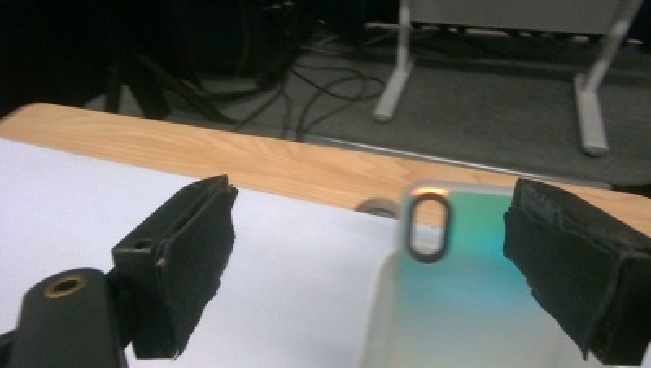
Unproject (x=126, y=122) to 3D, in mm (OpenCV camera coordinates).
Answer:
(-264, -81, 471)

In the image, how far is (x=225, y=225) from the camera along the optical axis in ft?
0.29

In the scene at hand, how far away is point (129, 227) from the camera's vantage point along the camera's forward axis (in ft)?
1.06

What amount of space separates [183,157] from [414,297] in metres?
0.33

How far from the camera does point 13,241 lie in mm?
322

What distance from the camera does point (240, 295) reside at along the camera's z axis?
266 mm

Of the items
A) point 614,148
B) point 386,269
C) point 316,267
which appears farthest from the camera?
point 614,148

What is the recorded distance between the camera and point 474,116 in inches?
54.87

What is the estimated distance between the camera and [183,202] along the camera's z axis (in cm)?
7.9

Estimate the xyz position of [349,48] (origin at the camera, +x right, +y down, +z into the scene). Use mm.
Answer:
(125, -716, 1847)

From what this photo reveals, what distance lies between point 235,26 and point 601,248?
1.52 meters

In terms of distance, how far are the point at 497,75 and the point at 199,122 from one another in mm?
1330

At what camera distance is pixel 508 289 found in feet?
0.52

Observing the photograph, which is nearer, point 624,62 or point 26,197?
point 26,197

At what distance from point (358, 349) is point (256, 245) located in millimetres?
117

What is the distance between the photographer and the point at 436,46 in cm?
177.7

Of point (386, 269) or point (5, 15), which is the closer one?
point (386, 269)
